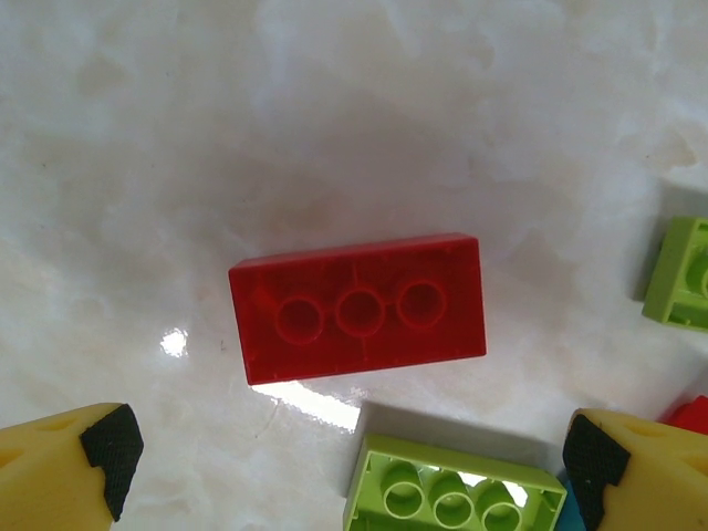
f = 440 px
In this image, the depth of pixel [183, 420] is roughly 14 centimeters.
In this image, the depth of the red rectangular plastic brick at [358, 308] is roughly 12 centimeters.
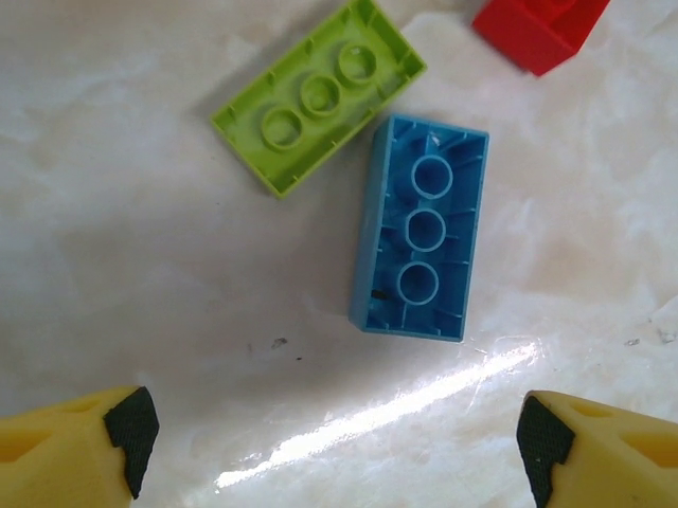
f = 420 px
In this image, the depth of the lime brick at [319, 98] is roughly 13 centimeters.
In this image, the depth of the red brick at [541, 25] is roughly 13 centimeters.
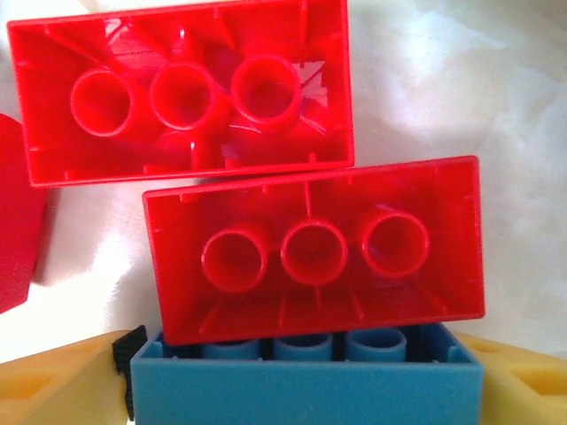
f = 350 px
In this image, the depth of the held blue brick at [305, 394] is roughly 6 centimeters.
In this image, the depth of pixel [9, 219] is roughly 8 centimeters.
